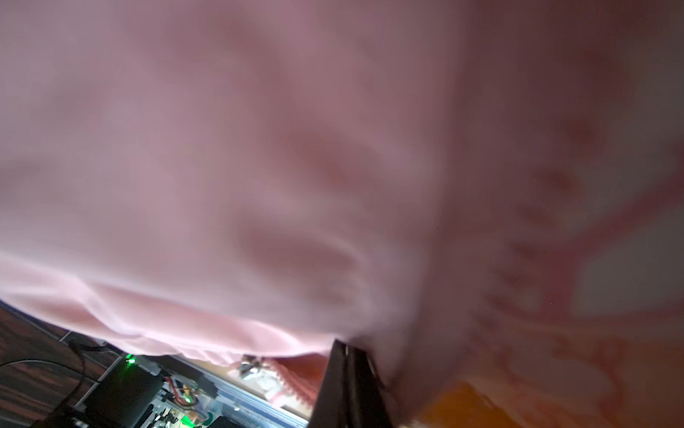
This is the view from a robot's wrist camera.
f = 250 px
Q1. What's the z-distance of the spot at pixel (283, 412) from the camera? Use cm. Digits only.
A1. 27.0

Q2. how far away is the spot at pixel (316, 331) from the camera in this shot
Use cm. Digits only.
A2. 10.6

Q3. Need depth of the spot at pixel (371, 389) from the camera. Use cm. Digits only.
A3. 6.6

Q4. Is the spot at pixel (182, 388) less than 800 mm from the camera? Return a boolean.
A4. true

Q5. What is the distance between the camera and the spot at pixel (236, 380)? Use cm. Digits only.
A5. 26.6

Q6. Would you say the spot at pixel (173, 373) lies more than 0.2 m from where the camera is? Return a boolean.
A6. true

